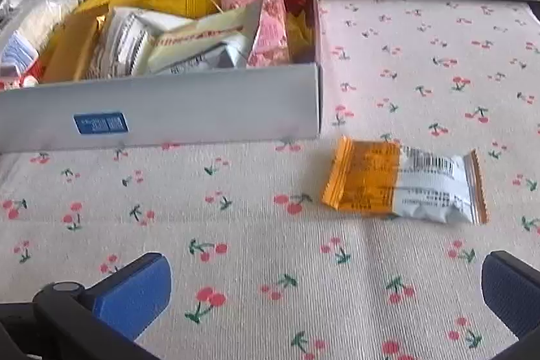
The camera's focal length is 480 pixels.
If this photo were turned upside down, would the pink packet located at (x=270, y=49) show up to the right or left of the orange-and-white packet located at (x=378, y=178)?
Right

If a scanner read the photo column by column starting from the right, which would it reach first: the pink packet located at (x=270, y=49) or the orange-and-white packet located at (x=378, y=178)?
The orange-and-white packet

If a waterline drawn on the image rose steadily from its bottom edge, which of the orange-and-white packet located at (x=378, y=178) or the pink packet located at (x=270, y=49) would it reach last?
The pink packet

